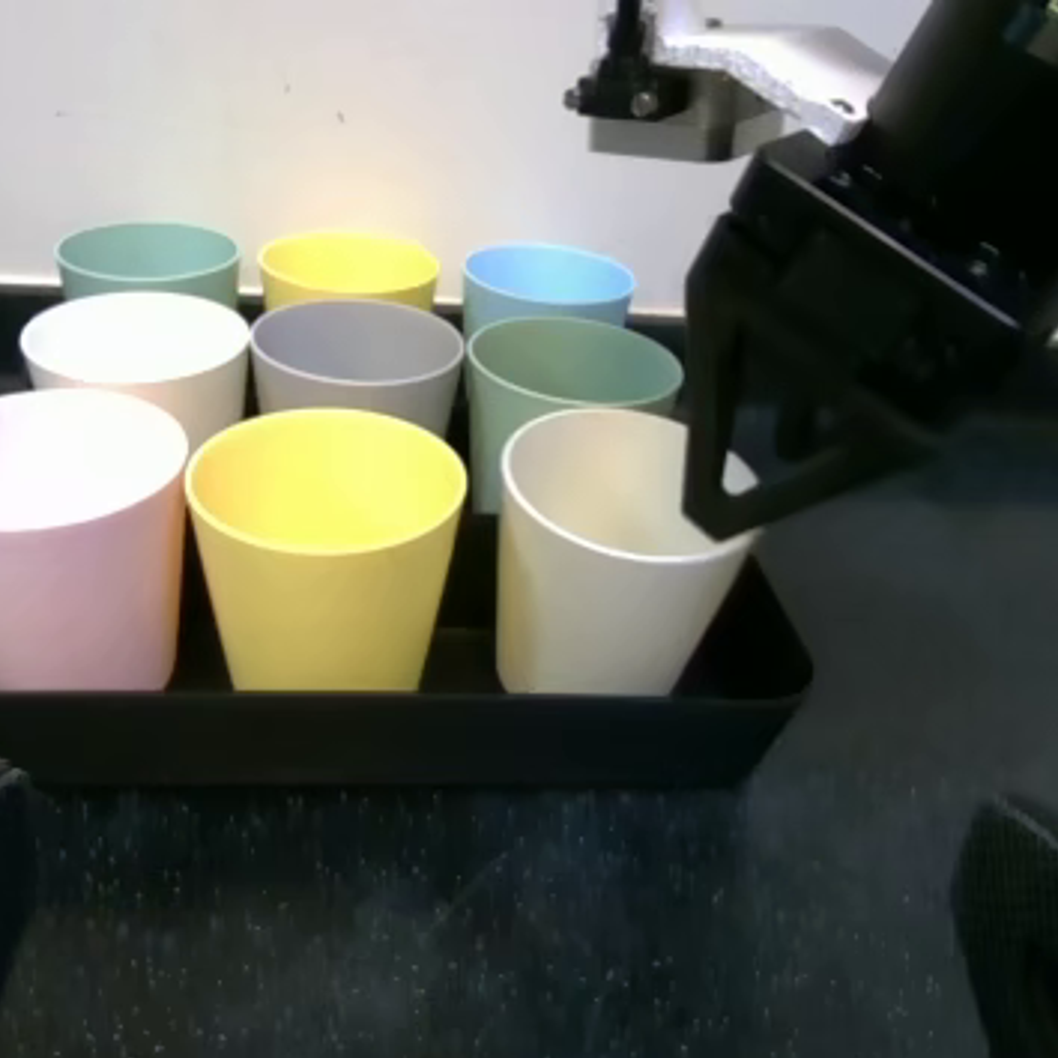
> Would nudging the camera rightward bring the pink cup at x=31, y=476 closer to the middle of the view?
No
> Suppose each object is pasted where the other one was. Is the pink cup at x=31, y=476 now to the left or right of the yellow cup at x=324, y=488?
Right
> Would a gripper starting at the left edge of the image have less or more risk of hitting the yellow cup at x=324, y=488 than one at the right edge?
More
